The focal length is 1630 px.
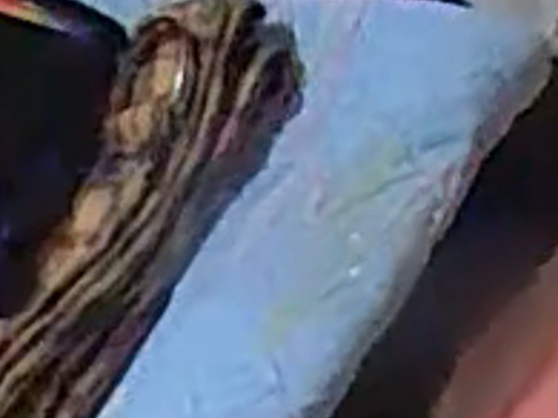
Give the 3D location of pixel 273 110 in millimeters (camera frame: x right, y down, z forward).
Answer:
(-2, -28, 466)

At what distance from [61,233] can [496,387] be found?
0.13 meters

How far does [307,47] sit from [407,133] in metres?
0.06

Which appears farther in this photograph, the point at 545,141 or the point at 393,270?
the point at 545,141

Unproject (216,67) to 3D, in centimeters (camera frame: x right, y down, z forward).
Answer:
(-1.8, -4.0, 46.3)

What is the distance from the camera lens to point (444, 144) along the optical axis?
43.2 centimetres

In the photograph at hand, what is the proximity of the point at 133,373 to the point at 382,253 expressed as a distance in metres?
0.07

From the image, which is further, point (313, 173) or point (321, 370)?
point (313, 173)

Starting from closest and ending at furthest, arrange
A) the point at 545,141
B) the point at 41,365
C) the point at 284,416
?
the point at 284,416 < the point at 41,365 < the point at 545,141

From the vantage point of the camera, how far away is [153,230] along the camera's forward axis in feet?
1.43

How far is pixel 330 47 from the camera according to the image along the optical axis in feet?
1.55

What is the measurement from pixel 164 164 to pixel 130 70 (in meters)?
0.05

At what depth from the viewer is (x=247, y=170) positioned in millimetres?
451

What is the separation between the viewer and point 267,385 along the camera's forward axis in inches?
15.43

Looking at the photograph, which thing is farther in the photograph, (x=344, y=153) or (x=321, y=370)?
(x=344, y=153)

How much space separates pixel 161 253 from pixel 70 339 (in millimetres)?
33

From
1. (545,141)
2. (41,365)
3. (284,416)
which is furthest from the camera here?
(545,141)

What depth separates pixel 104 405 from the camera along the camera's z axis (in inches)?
16.51

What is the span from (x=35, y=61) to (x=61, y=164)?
0.04m

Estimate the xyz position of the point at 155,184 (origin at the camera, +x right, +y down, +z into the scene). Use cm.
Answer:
(-3.3, -0.7, 44.8)

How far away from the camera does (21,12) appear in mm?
499

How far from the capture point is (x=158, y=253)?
17.05 inches

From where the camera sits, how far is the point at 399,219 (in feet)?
1.36
